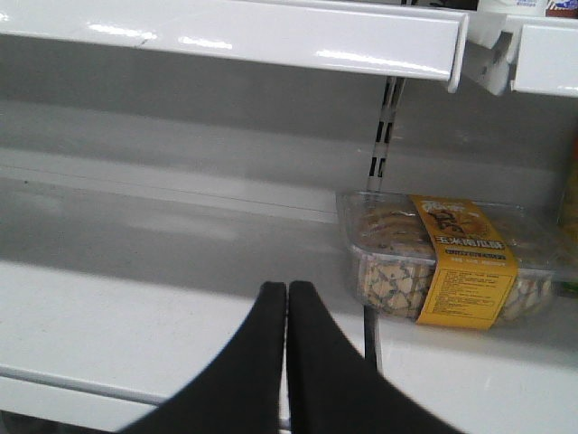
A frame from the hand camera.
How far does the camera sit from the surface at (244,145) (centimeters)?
63.1 cm
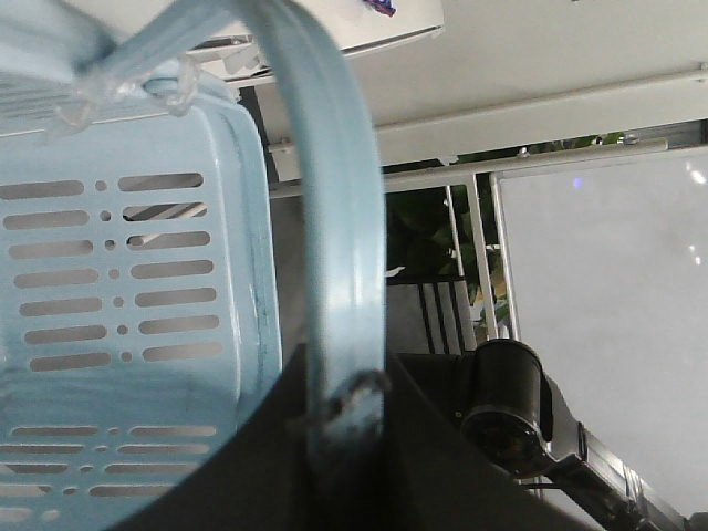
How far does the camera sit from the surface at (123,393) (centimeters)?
31.9 cm
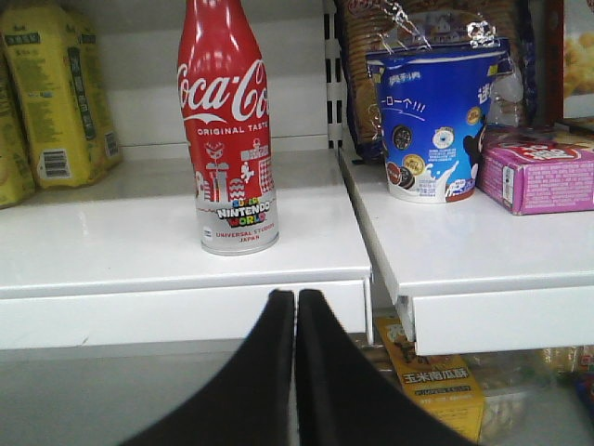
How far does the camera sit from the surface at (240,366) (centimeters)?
8.0 cm
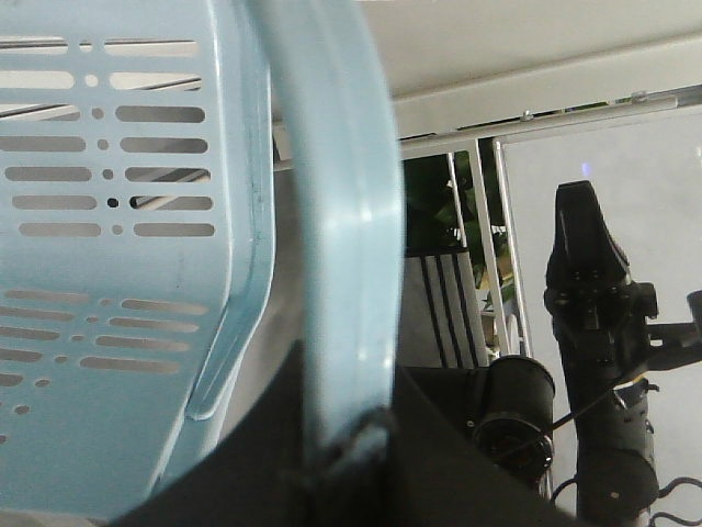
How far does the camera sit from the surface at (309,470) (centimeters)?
6.6 cm
